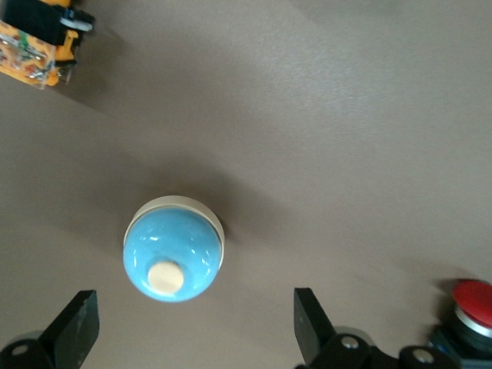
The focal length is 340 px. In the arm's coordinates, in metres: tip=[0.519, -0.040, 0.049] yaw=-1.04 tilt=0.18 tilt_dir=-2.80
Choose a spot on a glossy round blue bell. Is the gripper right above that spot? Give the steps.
Glossy round blue bell: at (174, 234)
Spot straight below the gripper: (198, 271)
Gap right in the image ≈ -0.014 m
Gap up in the image ≈ 0.020 m
Image right, in the arm's axes = (cos(yaw), sin(yaw)) = (cos(-1.04), sin(-1.04)) = (0.506, -0.862)
Image up, in the arm's axes = (-sin(yaw), cos(yaw)) = (0.862, 0.506)
Move = gap right * image right + gap up * image up = -0.014 * (0.506, -0.862) + 0.020 * (0.862, 0.506) = (0.010, 0.022) m
Target = tip + move = (0.519, -0.040) + (0.010, 0.022) = (0.529, -0.018) m
Length of the move = sqrt(0.010^2 + 0.022^2) = 0.024 m
Lined up (within 0.02 m)? 0.024 >= 0.02, so no
